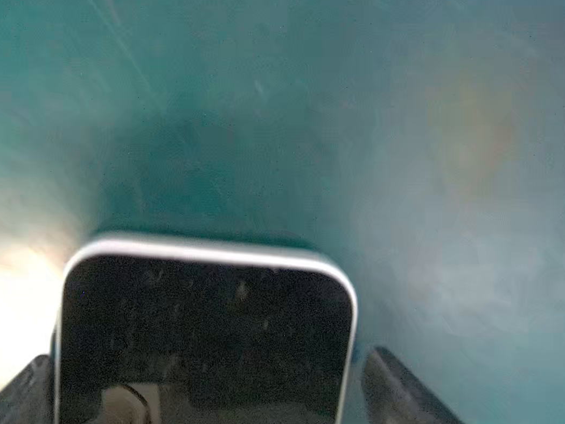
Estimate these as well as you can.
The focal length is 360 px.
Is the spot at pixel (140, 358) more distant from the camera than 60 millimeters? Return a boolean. True
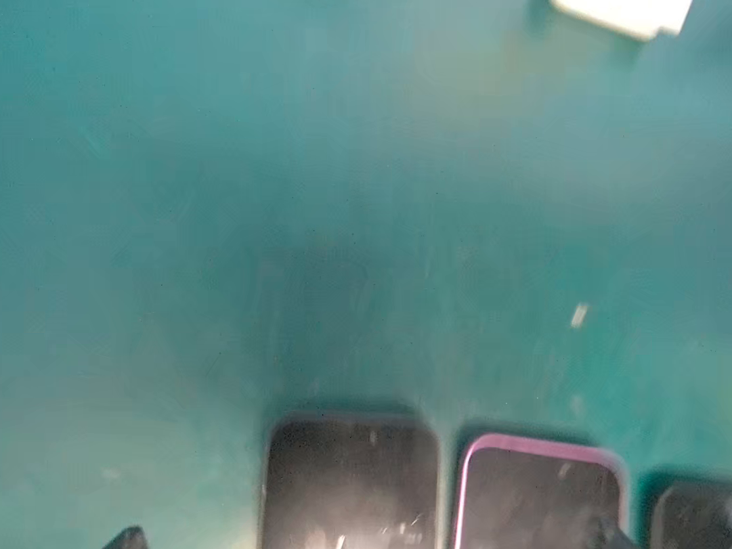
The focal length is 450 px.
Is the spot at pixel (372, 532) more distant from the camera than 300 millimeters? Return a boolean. False
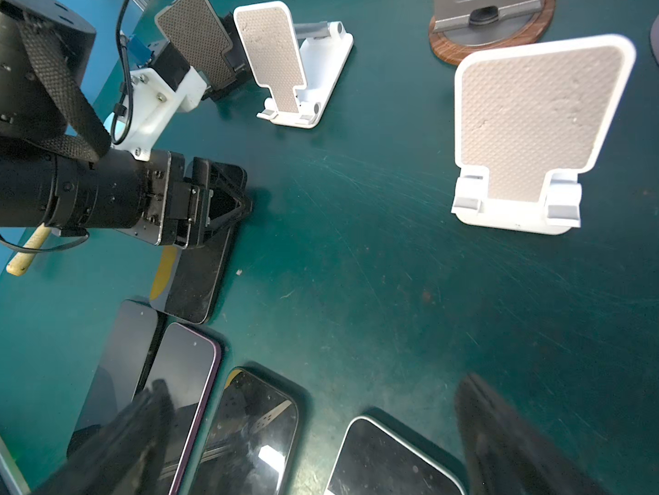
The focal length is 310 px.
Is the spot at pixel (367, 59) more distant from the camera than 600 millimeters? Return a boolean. False
